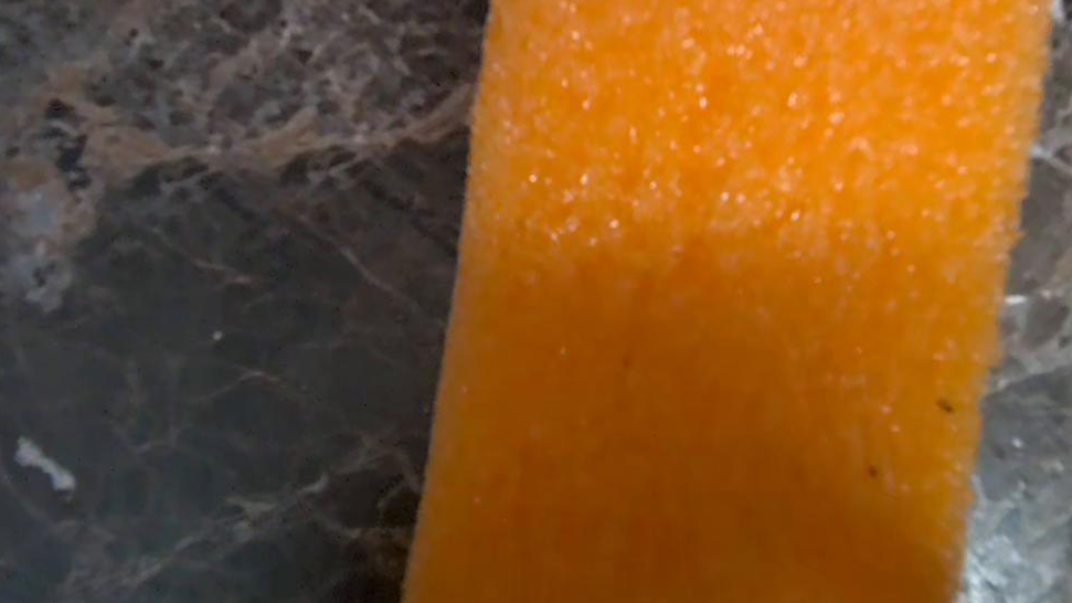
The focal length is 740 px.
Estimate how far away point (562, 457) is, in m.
0.087
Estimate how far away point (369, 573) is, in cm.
10.6
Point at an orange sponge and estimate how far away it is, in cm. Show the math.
Position in the image: (755, 120)
Endpoints: (462, 246), (994, 320)
Apparent size = √((994 − 462)² + (320 − 246)²) = 537 px
Actual size ≈ 6.5 cm
Depth = focal length × actual size ÷ apparent size = 740 × 6.5 ÷ 537 = 9.0 cm
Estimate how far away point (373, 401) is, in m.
0.106
